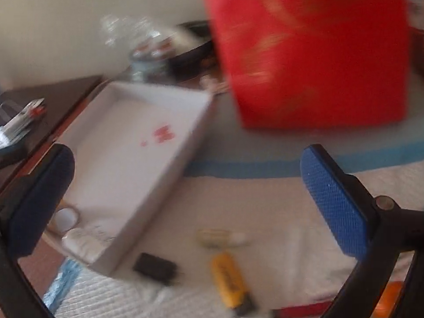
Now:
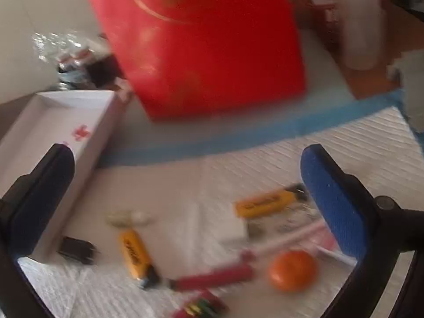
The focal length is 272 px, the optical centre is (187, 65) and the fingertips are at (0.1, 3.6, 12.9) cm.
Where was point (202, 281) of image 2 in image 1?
[300, 312]
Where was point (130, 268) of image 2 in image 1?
[221, 293]
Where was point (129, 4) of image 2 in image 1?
[256, 3]
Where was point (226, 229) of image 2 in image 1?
[330, 257]
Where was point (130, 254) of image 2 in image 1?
[225, 279]
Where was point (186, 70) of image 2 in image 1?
[305, 83]
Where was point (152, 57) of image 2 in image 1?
[270, 64]
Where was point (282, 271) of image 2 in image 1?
[385, 301]
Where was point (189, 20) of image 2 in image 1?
[323, 30]
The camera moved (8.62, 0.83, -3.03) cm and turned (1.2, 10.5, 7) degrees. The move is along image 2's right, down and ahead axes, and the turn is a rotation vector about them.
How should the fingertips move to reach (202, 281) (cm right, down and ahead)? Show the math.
Same point in image 1: (300, 312)
Lens distortion: too large to triangulate
Estimated depth: about 18.9 cm
Right of the camera: about 1.3 cm
Down from the camera: about 19.6 cm
From the fingertips = (right, down, depth) - fingertips = (1.3, 19.6, 18.9) - (0.1, 3.6, 12.9) = (1.2, 16.0, 6.0) cm
If I closed now, would that point be between the fingertips? no
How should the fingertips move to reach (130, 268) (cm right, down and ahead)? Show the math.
Same point in image 1: (221, 293)
Lens distortion: too large to triangulate
Estimated depth: about 22.2 cm
Right of the camera: about -6.0 cm
Down from the camera: about 21.2 cm
From the fingertips = (right, down, depth) - fingertips = (-6.0, 21.2, 22.2) - (0.1, 3.6, 12.9) = (-6.1, 17.6, 9.3) cm
If I closed now, would that point be between the fingertips? no
